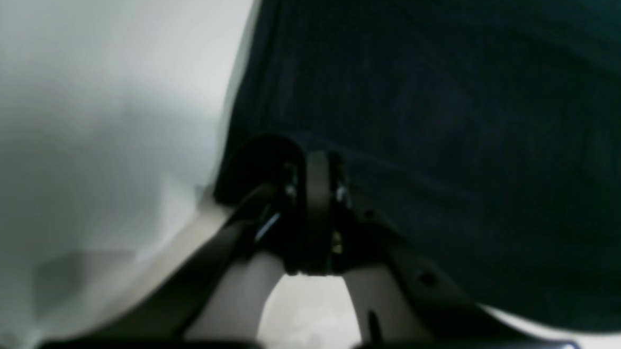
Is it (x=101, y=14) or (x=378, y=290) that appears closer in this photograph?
(x=378, y=290)

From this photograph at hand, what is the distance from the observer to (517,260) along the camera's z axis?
6.91 inches

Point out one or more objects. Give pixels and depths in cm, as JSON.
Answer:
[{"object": "T-shirt", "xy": [442, 112], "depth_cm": 18.5}]

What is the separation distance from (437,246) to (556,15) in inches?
8.31

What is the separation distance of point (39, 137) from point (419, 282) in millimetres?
219

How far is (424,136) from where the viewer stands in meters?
0.181

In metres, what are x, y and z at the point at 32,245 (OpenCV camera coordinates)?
(-0.158, 0.041, 0.161)

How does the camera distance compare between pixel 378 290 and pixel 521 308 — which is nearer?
pixel 378 290

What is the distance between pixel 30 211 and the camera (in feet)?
0.537

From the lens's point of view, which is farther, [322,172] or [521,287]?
[521,287]

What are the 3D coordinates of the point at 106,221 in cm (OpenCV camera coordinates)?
(-11.8, 2.7, 16.6)

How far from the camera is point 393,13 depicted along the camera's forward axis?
0.197 metres

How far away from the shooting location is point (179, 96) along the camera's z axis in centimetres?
17.9

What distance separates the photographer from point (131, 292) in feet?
0.530

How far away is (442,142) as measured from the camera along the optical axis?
0.182 metres

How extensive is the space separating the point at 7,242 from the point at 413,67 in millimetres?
266

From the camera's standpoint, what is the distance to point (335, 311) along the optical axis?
6.71 inches

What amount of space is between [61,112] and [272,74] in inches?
5.10
